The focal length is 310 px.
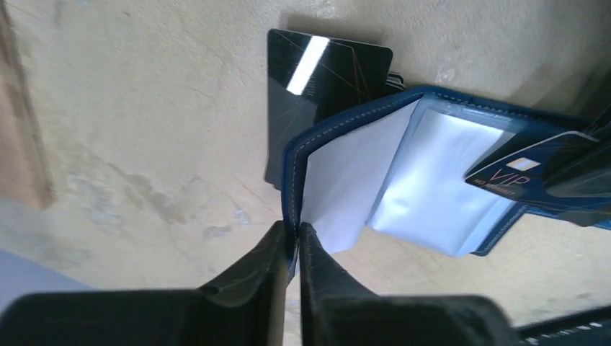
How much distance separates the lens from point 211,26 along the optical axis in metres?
0.146

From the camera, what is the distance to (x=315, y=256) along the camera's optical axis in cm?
9.6

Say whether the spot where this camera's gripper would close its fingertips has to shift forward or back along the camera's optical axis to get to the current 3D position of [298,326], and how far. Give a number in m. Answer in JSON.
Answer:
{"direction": "back", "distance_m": 0.103}

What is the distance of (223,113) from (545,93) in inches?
6.27

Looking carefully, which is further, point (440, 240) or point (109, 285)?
point (109, 285)

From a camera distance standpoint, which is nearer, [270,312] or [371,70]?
[270,312]

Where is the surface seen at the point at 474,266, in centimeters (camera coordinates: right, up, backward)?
(11.9, -6.5, -22.3)

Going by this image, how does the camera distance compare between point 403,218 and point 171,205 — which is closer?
point 403,218

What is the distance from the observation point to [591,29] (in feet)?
0.378

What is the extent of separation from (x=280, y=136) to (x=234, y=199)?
0.267 ft

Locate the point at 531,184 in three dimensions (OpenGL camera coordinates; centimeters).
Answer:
(10.6, -0.4, -14.7)

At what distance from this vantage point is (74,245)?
0.350 m

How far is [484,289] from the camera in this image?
239mm

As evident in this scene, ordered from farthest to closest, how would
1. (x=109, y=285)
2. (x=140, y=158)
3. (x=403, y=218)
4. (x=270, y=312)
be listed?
(x=109, y=285) > (x=140, y=158) > (x=403, y=218) > (x=270, y=312)

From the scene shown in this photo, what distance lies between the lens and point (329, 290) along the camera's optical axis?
0.235 ft

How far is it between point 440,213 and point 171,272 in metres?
0.295

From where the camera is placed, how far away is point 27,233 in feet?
1.164

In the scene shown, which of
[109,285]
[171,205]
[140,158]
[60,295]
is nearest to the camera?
[60,295]

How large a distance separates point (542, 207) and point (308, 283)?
0.150 metres

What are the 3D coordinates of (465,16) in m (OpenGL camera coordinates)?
(0.061, 0.063, -0.121)

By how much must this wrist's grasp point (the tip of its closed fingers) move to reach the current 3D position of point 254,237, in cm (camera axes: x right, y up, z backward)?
(-3.8, -2.7, -10.9)

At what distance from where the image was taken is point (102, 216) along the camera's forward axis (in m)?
0.291

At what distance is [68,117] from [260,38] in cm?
15.7

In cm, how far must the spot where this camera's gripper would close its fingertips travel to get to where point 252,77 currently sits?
7.9

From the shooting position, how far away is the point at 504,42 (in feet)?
0.407

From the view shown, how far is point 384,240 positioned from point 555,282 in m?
0.123

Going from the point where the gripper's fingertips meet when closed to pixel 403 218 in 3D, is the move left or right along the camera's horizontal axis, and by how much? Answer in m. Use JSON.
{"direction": "right", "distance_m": 0.064}
